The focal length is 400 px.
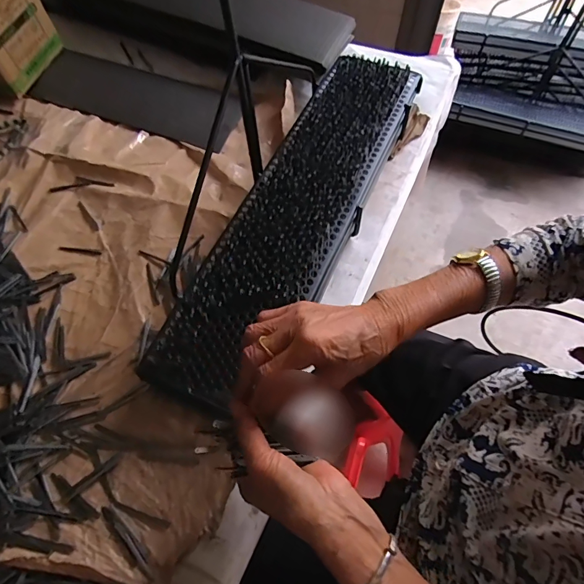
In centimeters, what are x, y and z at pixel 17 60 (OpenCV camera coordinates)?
(-49.2, -41.4, 70.8)

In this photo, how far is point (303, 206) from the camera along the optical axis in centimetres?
50.5

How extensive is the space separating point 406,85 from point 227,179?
0.322 metres

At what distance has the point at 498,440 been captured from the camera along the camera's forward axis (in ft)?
1.218

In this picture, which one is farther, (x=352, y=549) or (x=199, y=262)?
(x=199, y=262)

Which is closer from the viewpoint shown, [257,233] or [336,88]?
[257,233]

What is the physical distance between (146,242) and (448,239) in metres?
1.033

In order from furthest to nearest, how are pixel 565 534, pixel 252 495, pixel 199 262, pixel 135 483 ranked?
1. pixel 199 262
2. pixel 135 483
3. pixel 252 495
4. pixel 565 534

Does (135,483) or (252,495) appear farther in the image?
(135,483)

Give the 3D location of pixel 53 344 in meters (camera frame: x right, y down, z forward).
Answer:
(-0.307, 0.067, 0.510)

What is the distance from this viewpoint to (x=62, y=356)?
501 millimetres

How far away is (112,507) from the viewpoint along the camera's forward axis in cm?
41.9

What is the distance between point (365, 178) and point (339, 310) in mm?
272

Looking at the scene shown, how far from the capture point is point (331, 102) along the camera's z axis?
1.984 feet

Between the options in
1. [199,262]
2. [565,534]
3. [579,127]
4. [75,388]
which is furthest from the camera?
[579,127]

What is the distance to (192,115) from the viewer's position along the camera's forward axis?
0.711 meters

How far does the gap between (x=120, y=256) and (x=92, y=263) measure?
4.5 cm

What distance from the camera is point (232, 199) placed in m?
0.611

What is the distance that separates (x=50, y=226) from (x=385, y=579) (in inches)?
24.41

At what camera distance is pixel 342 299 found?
21.42 inches

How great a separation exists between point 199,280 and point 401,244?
3.176 ft

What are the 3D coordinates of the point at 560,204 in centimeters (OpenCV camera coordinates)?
(94.4, -30.8, 139.2)

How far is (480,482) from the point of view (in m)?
0.354
